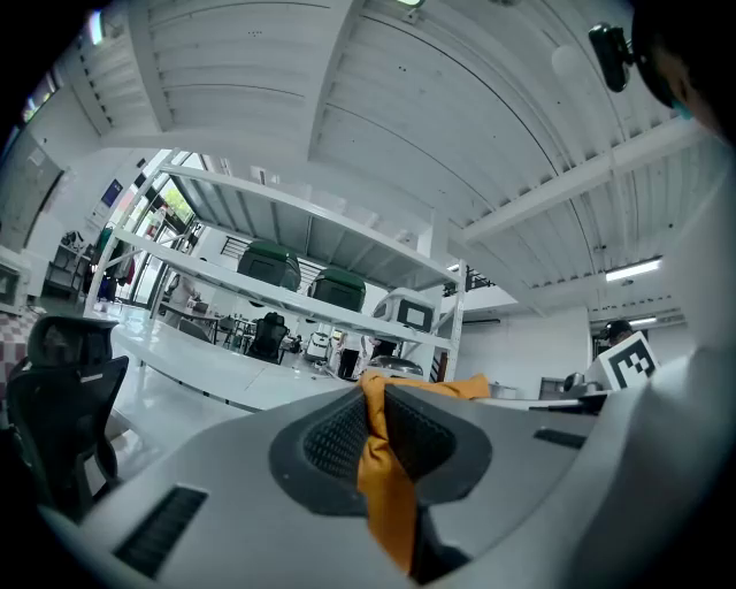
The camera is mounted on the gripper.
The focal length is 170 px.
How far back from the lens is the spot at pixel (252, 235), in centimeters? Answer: 105.8
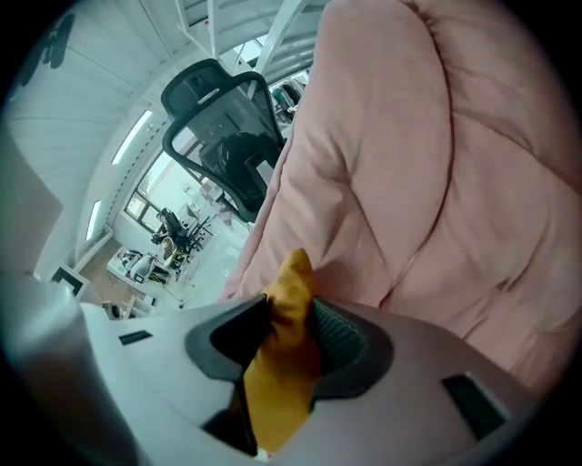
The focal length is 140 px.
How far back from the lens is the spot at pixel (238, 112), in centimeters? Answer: 42.4
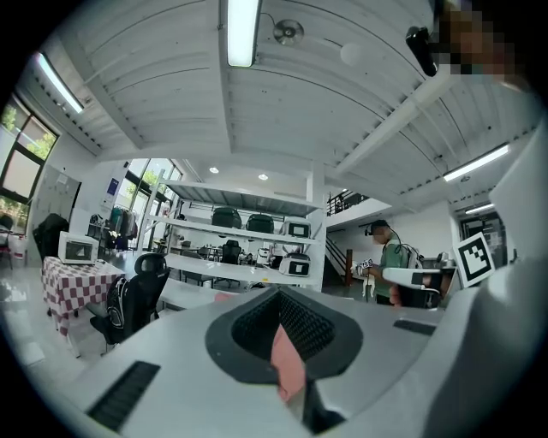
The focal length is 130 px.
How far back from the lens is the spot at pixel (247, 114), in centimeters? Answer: 131.1
